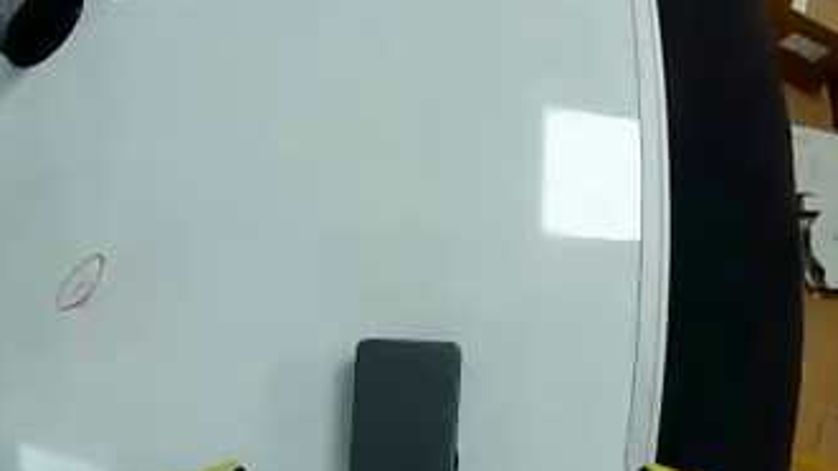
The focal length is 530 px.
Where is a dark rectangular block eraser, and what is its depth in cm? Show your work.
Pixel: (408, 381)
Edge pixels: (350, 452), (453, 458)
Size in the image = √((453 - 350)² + (458 - 452)²) = 103 px
Physical size ≈ 4.7 cm
Depth = focal length · physical size / size in the image = 530 · 4.7 / 103 = 24.2 cm
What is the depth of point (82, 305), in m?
0.278
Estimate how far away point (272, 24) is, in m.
0.302
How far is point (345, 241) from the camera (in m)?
0.282
